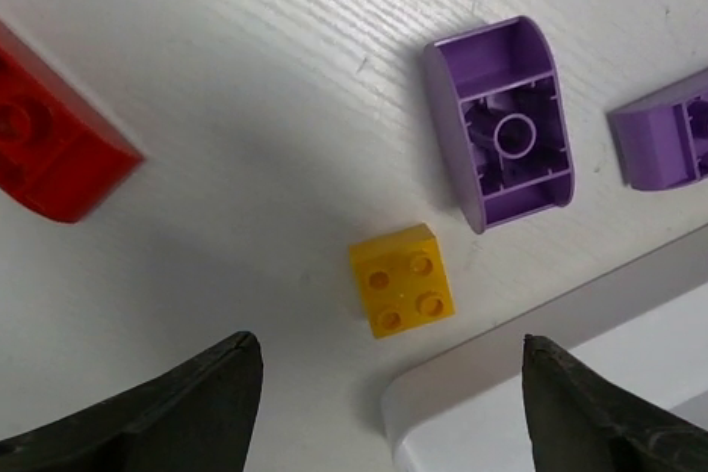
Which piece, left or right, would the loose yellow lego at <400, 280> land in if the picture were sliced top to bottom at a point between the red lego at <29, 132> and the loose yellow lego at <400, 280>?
right
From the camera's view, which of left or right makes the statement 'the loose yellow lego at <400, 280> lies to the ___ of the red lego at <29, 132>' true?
right
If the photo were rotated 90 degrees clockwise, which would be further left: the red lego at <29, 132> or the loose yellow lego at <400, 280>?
the loose yellow lego
